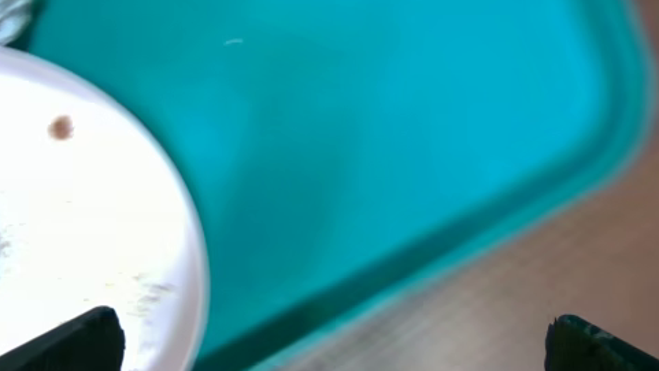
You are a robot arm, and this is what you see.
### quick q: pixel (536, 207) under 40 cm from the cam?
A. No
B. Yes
B. Yes

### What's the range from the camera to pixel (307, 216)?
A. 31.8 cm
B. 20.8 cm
B. 20.8 cm

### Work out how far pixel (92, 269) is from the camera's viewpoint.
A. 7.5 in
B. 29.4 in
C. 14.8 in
A. 7.5 in

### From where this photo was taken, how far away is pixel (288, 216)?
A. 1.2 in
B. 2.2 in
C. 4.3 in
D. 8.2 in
D. 8.2 in

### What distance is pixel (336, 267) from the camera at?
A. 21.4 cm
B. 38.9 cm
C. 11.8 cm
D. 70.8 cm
A. 21.4 cm

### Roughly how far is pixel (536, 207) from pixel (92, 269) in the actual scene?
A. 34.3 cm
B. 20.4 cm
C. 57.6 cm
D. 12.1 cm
B. 20.4 cm

